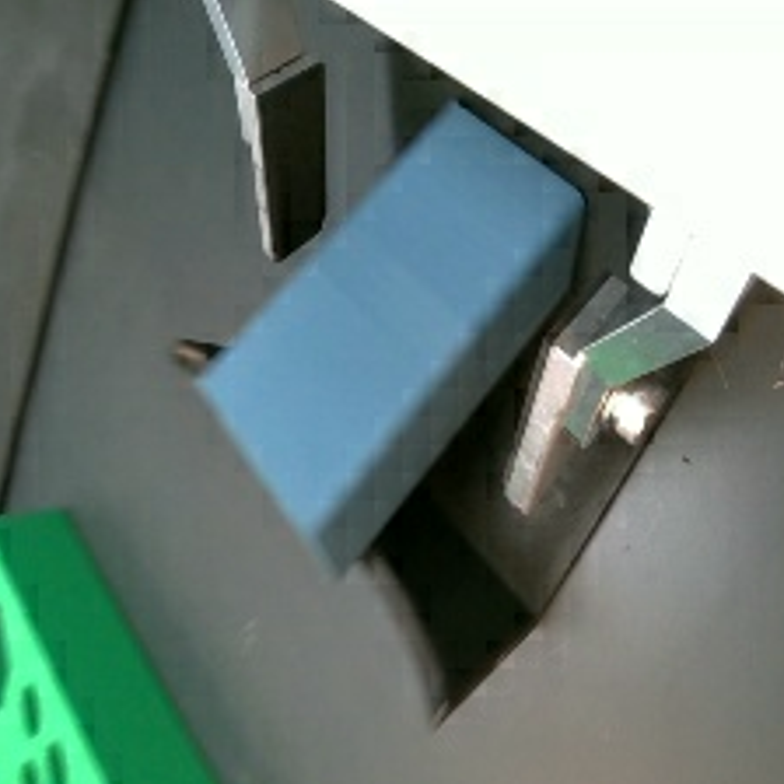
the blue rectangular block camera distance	5 inches.
